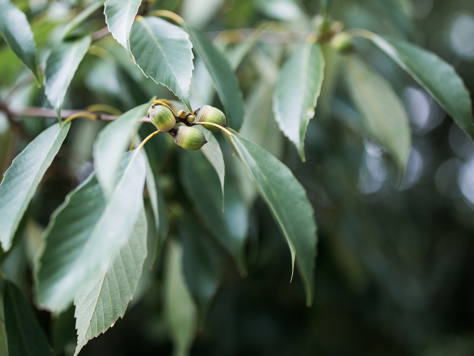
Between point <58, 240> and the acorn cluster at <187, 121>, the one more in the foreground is point <58, 240>.
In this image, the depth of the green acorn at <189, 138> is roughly 242mm.
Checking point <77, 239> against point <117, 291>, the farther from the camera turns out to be point <117, 291>.
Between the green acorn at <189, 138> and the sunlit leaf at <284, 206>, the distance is 56mm.
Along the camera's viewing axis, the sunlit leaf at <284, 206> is 251mm out.
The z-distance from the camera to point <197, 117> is 259mm.
